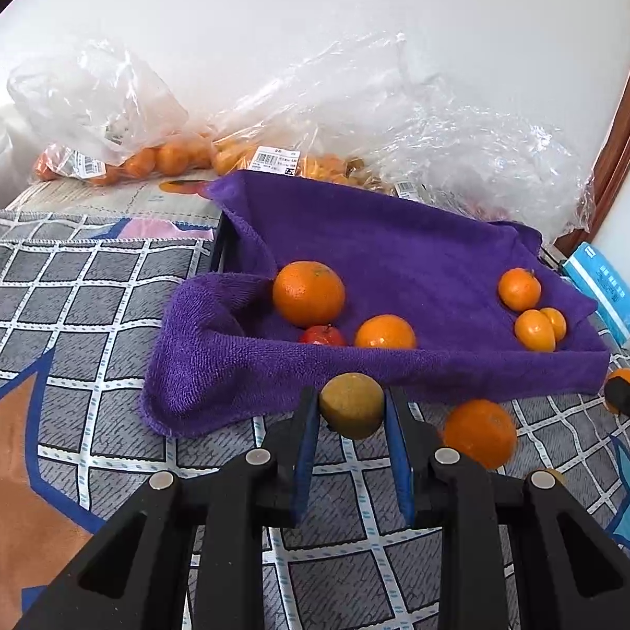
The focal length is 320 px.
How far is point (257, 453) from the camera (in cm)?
7.7
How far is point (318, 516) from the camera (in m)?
0.112
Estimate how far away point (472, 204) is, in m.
0.366
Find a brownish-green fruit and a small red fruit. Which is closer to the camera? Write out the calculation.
Brownish-green fruit: pixel (351, 402), depth: about 10.7 cm
Small red fruit: pixel (317, 334), depth: about 15.6 cm
Compare the depths: 10.7 < 15.6
Closer to the camera: brownish-green fruit
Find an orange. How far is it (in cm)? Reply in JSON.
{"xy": [479, 428], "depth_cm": 13.7}
